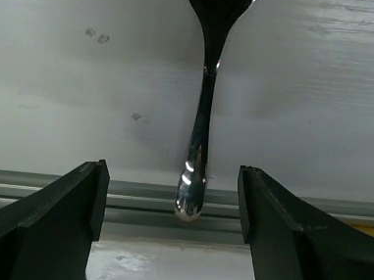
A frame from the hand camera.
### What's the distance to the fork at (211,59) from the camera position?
Depth: 142 mm.

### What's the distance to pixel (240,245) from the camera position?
Depth: 232 mm.

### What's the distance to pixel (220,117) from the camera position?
Depth: 166 mm.

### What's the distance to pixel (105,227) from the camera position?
Depth: 227 mm.

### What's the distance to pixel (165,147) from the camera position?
Depth: 182 mm.

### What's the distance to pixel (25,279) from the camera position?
Depth: 84 mm.

